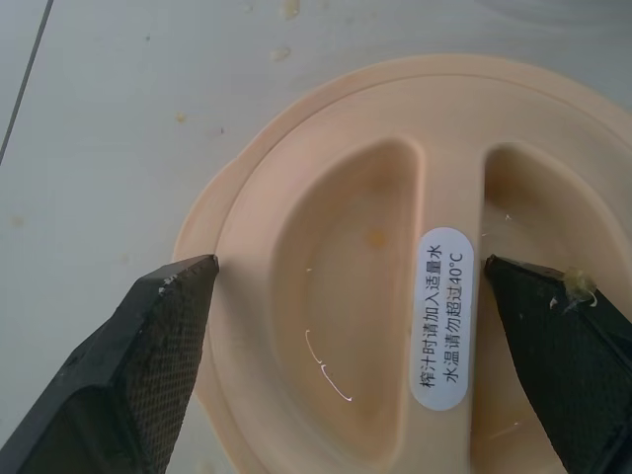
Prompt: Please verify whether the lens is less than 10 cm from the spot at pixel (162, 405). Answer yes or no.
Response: Yes

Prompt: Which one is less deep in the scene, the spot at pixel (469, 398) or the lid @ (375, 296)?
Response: spot at pixel (469, 398)

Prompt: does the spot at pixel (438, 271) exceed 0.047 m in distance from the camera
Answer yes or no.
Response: Yes

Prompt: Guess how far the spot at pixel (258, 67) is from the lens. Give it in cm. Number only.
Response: 13.4

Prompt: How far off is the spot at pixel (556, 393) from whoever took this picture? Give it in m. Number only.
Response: 0.073

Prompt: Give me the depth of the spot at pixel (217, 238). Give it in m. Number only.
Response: 0.104

